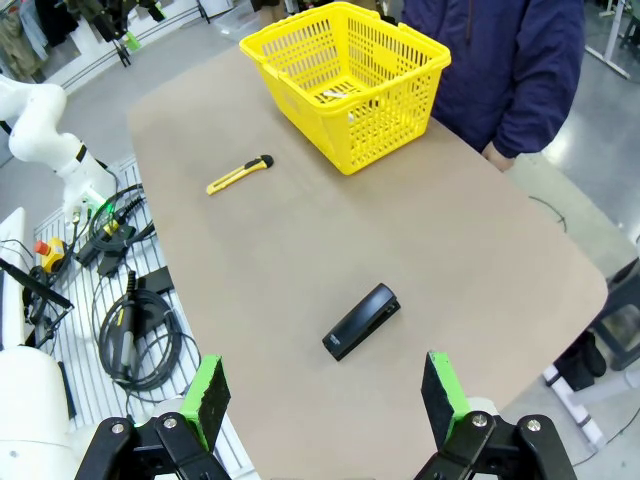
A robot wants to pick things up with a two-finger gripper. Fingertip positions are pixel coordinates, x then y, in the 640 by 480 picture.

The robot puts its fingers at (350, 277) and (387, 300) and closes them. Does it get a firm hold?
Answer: No

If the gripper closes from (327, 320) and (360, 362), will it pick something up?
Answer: Yes

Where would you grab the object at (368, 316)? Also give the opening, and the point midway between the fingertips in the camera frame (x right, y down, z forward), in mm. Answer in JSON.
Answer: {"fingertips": [[353, 297], [388, 333]], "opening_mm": 73, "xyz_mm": [68, 90, 483]}

